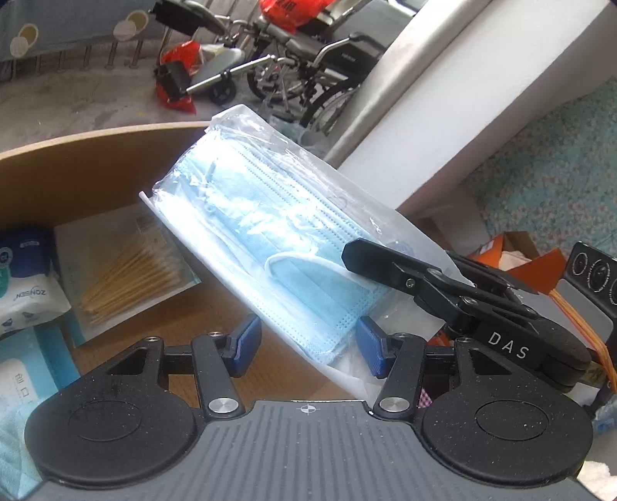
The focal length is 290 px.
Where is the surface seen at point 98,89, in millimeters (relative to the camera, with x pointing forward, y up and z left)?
(884, 738, 952)

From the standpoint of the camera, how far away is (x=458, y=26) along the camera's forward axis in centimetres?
58.4

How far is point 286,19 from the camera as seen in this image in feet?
2.850

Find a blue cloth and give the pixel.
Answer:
(11, 443)

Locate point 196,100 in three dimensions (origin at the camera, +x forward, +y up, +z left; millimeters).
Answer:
(1168, 729, 538)

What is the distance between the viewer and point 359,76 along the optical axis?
3.237 ft

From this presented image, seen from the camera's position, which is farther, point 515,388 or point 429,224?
point 429,224

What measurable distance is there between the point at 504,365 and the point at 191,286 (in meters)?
0.229

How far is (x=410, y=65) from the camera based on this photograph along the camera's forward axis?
72.9cm

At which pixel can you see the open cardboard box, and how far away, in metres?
[76, 154], 0.158 metres

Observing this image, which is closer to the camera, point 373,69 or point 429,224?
point 373,69

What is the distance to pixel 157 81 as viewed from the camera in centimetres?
102.7

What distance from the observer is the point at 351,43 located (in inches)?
33.20

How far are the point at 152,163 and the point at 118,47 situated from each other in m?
1.454

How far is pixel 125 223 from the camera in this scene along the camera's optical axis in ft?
0.745

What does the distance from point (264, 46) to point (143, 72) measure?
0.650 metres

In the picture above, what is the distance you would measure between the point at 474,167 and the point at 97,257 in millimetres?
1303

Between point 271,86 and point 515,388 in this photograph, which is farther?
point 271,86

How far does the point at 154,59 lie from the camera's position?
113.6 centimetres
